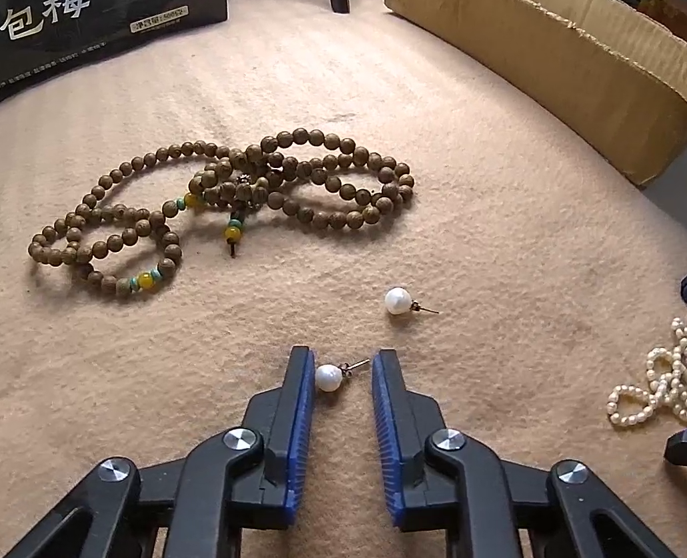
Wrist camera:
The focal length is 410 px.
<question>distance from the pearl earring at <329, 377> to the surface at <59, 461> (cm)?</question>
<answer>9.7 cm</answer>
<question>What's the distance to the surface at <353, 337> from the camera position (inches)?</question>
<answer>5.3 in</answer>
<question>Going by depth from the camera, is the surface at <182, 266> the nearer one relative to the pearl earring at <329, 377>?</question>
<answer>Nope</answer>
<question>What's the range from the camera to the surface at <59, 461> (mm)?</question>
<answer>103 mm</answer>
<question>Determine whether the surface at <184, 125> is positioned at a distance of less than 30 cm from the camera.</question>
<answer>Yep</answer>
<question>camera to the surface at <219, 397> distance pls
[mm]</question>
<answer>122 mm</answer>
